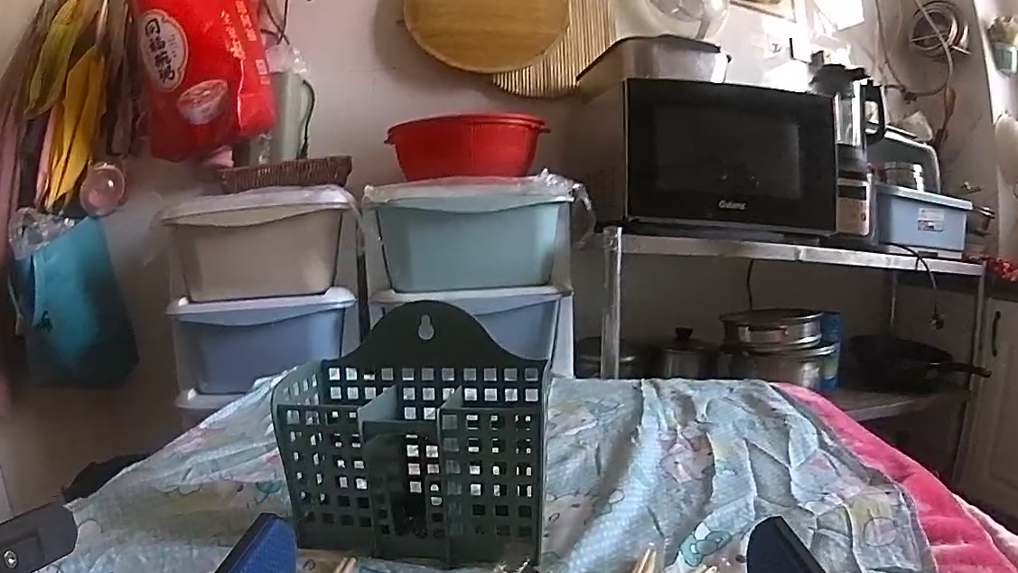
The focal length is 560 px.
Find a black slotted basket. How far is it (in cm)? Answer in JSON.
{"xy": [409, 445], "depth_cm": 34.0}
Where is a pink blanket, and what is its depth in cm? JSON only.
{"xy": [966, 539], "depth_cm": 30.5}
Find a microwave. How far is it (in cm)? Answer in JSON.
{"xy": [665, 155], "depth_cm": 87.3}
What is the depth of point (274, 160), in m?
1.020
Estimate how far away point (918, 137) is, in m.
1.224
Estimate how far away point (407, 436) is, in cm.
33.6
